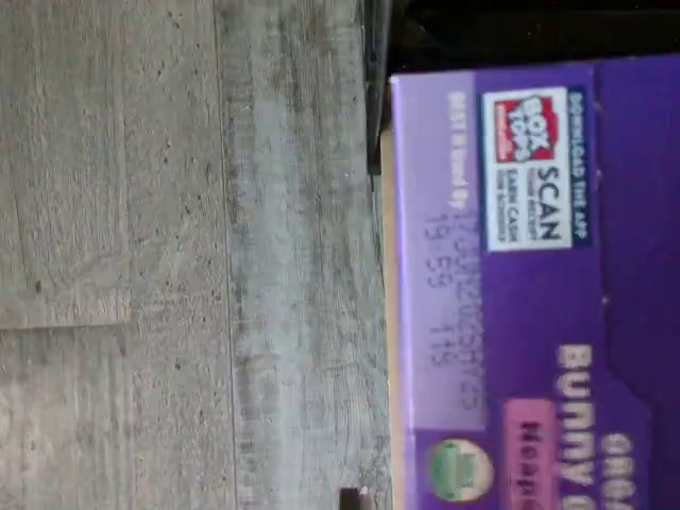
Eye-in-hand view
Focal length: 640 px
true distance point (34,24) to point (275,360) ... 9.5 inches
point (46,197) z-depth ... 14.7 inches
viewer distance to point (337,441) ... 14.6 inches
point (275,360) depth value ... 14.6 inches
point (597,277) or point (43,190) nearer camera ... point (597,277)
camera-to-point (175,34) distance ... 14.8 inches
